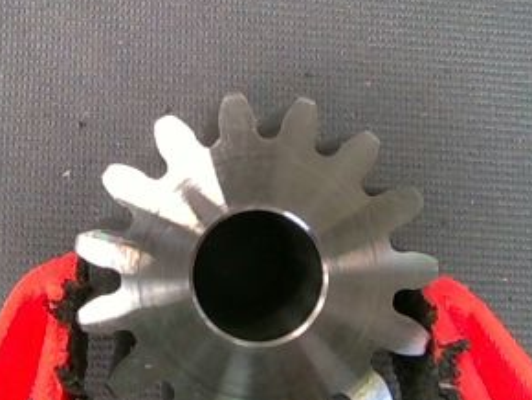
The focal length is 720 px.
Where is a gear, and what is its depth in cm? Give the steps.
Position in the image: (215, 288)
Endpoints: (81, 308), (401, 252)
Apparent size = √((401 - 81)² + (308 - 252)²) = 325 px
Physical size ≈ 3.8 cm
Distance from the camera = focal length × physical size / apparent size = 720 × 3.8 / 325 = 8.4 cm
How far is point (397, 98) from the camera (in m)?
0.12
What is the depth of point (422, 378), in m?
0.08
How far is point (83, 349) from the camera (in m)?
0.09
